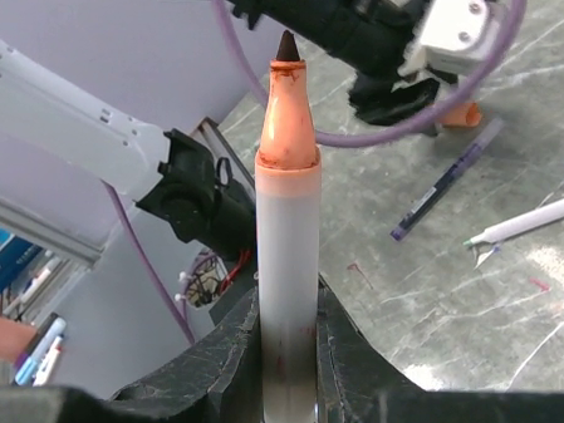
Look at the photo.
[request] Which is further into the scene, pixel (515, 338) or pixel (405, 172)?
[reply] pixel (405, 172)
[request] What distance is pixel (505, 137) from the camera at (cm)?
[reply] roughly 42.7cm
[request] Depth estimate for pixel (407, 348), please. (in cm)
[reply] roughly 38.7cm
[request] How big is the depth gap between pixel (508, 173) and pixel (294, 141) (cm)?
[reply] roughly 30.6cm
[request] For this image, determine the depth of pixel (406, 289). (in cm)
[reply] roughly 41.6cm
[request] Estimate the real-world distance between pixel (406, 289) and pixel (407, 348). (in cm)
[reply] roughly 5.2cm
